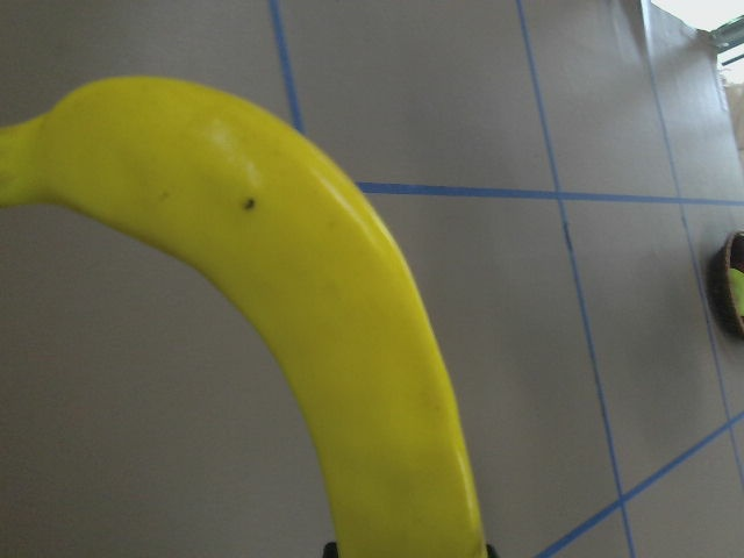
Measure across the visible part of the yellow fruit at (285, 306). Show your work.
Actual span ~ 13.3 cm
Endpoints: (76, 91), (477, 503)
Apparent span = sqrt((477 - 76)**2 + (503 - 91)**2) = 575 px
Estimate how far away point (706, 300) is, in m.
0.965
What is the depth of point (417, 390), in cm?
12.0
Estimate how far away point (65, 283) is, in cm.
33.8
